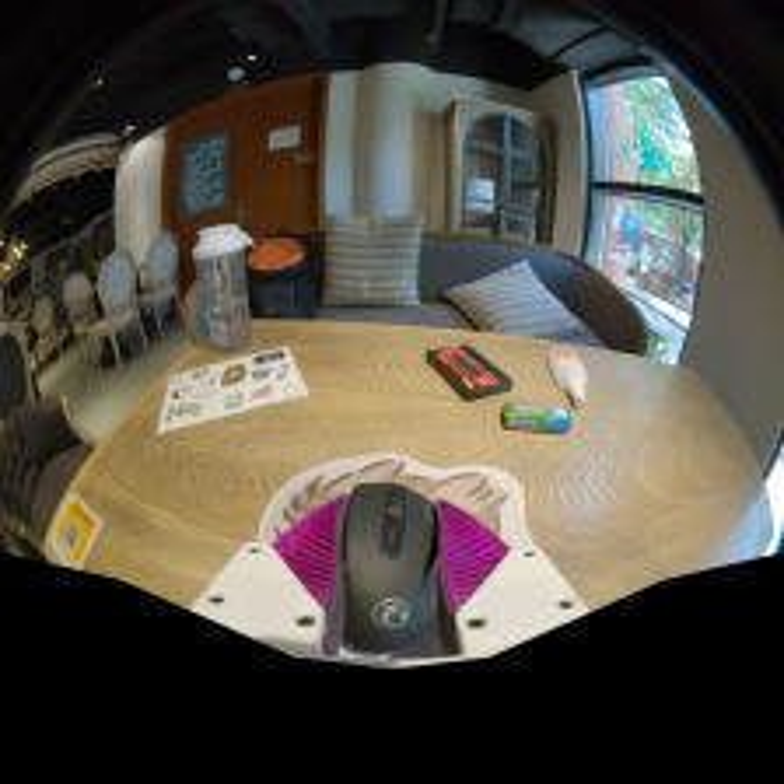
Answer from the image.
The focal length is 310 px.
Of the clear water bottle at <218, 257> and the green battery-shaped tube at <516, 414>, the green battery-shaped tube is less tall.
